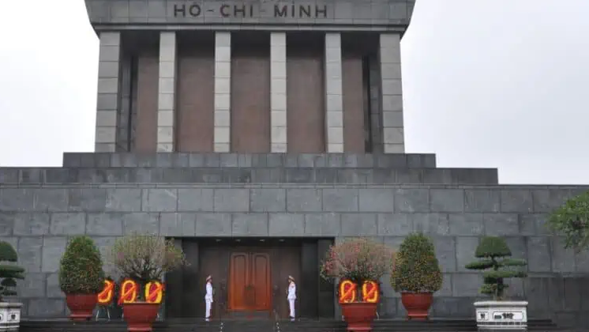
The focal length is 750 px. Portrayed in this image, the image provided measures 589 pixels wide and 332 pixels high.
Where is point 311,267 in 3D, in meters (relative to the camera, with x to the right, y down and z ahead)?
(0.62, 3.73, 27.84)

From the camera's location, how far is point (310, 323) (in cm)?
2359

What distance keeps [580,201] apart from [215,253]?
42.3 ft

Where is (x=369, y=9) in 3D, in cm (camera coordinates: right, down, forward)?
(350, -730, 3528)

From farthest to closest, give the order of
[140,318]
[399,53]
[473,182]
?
[399,53] > [473,182] > [140,318]

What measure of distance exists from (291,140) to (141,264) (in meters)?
14.7

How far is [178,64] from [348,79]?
8.35 metres

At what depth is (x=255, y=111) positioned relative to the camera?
36.0 metres

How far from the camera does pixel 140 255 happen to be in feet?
72.5

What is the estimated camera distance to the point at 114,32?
34660 mm

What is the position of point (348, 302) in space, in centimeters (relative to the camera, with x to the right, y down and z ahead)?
(157, 397, 2211)

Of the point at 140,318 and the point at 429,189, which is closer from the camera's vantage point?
the point at 140,318

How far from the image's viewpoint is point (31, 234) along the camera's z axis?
2696 cm

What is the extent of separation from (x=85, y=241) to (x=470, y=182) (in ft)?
48.6

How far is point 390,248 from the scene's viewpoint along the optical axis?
25872 millimetres

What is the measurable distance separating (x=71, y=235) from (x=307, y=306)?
29.3ft

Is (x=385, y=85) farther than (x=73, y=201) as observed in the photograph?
Yes

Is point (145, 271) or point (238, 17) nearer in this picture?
point (145, 271)

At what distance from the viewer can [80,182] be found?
28235 mm

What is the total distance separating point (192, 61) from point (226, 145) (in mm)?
5523

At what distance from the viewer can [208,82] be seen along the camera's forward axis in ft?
119

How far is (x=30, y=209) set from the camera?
27.4 metres

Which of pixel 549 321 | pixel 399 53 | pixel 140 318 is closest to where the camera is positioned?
pixel 140 318
